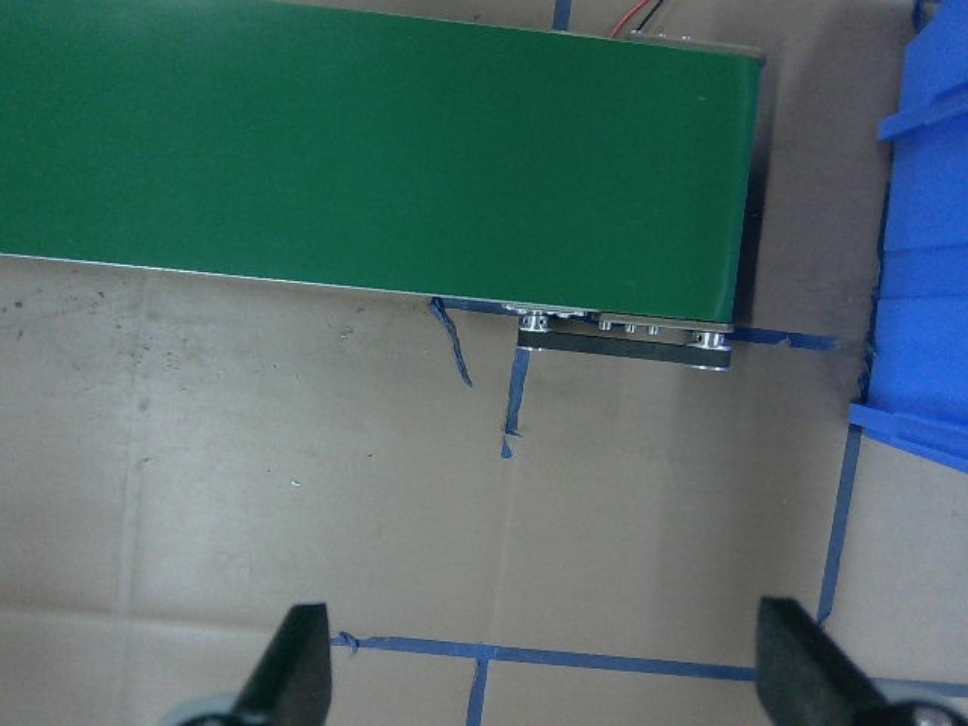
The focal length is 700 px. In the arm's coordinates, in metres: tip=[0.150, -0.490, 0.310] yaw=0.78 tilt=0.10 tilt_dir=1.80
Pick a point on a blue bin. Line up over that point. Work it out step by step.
Blue bin: pixel (915, 409)
Going straight down, the gripper lands at: (482, 437)
Gap right in the picture ≈ 0.260 m
Gap up in the picture ≈ 0.020 m
Picture right, in the arm's axes = (cos(yaw), sin(yaw)) = (cos(0.78), sin(0.78)) = (0.711, 0.703)
Picture up, in the arm's axes = (-sin(yaw), cos(yaw)) = (-0.703, 0.711)
Move = gap right * picture right + gap up * picture up = 0.260 * (0.711, 0.703) + 0.020 * (-0.703, 0.711) = (0.171, 0.197) m
Goal = tip + move = (0.150, -0.490) + (0.171, 0.197) = (0.321, -0.293) m
Length of the move = sqrt(0.171^2 + 0.197^2) = 0.261 m
Lined up before moving (within 0.02 m)? 0.261 >= 0.02, so no
